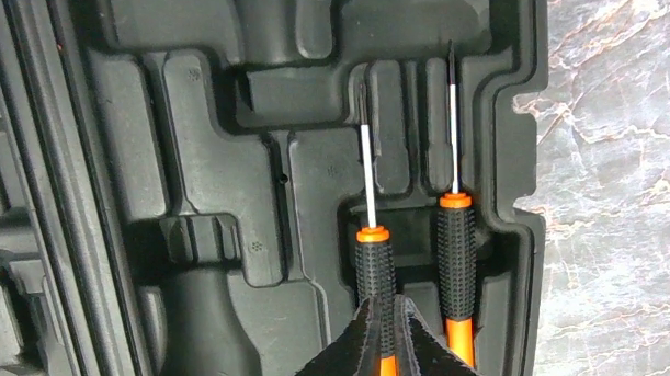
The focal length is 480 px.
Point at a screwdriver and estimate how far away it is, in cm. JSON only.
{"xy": [373, 239], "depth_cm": 16.1}
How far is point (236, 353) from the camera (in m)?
0.18
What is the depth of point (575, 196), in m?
0.19
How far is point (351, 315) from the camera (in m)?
0.17
